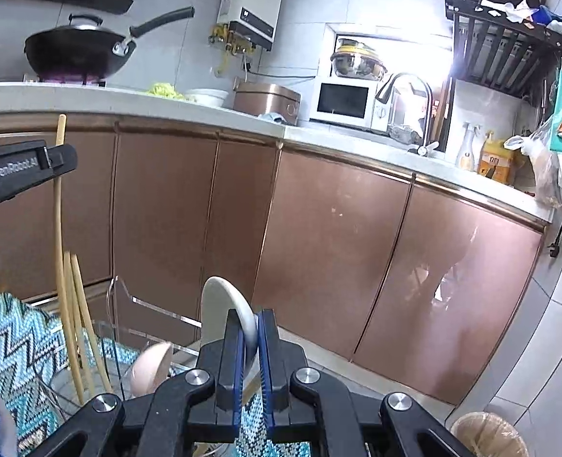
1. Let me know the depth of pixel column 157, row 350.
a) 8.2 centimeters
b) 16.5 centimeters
b
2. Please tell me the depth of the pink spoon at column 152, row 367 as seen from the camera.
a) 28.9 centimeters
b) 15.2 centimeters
b
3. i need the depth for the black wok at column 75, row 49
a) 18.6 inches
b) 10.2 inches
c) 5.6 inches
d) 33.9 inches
a
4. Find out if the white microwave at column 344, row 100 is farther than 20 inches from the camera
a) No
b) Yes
b
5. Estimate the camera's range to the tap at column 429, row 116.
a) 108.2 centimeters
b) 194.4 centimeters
a
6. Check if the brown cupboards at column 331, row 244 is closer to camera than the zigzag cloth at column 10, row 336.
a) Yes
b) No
b
